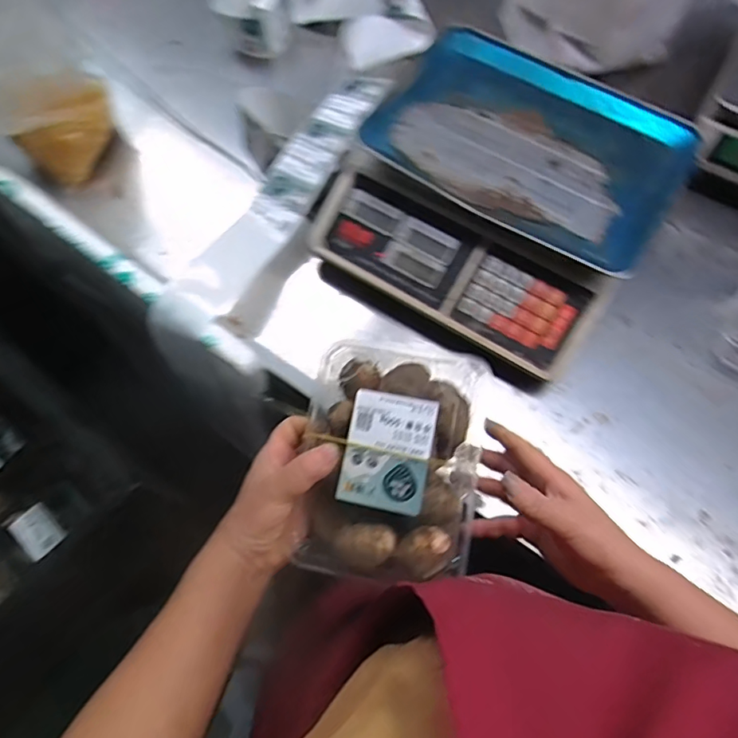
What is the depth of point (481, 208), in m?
0.520
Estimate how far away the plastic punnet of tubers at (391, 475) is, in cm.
39.1
